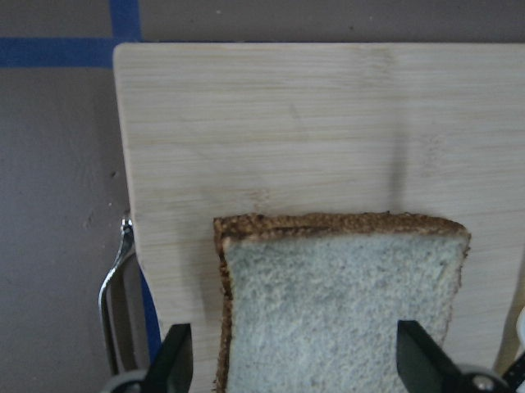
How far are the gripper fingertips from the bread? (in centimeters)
2.4 centimetres in a straight line.
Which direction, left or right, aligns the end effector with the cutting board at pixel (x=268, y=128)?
Looks like left.
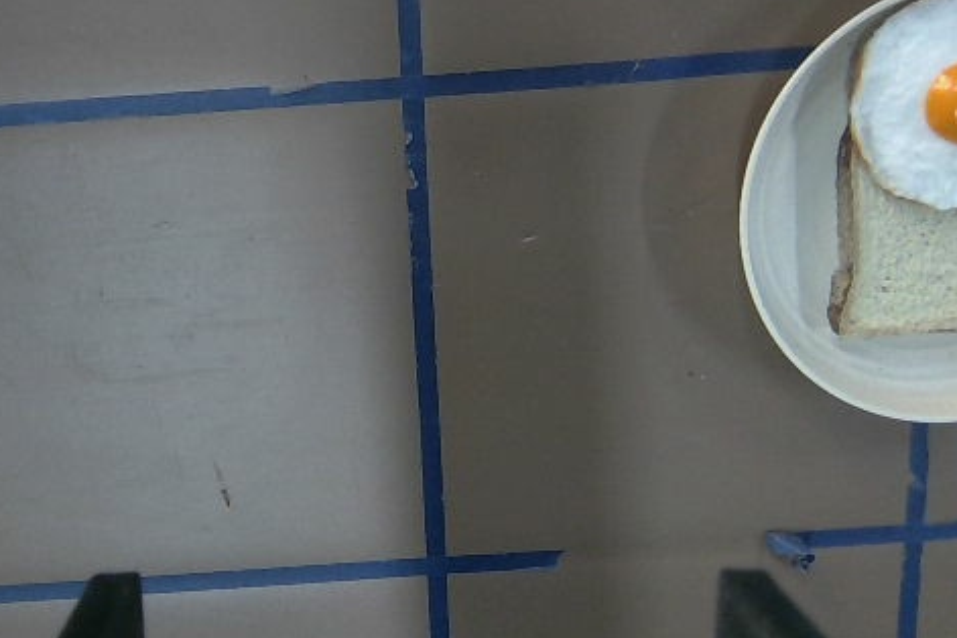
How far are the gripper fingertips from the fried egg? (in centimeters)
35.5 centimetres in a straight line.
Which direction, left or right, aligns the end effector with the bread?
Looks like right.
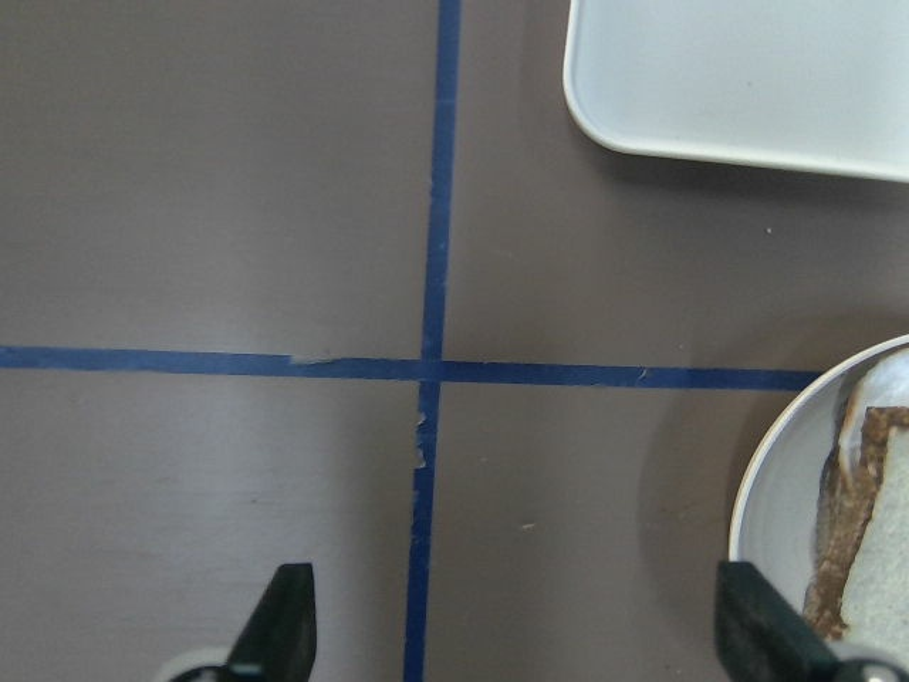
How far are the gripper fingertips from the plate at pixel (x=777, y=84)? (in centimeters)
25.8 centimetres in a straight line.
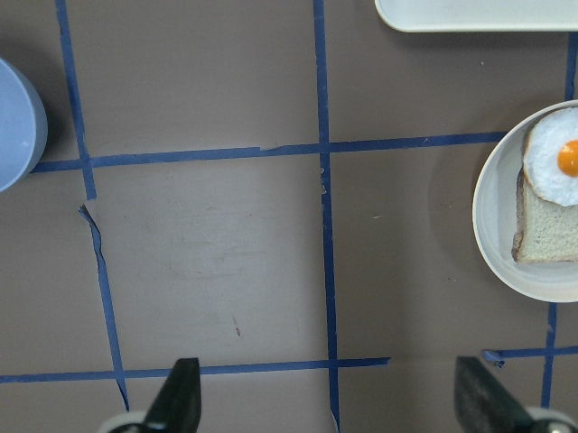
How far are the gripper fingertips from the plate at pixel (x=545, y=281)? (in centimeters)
37.4 centimetres in a straight line.
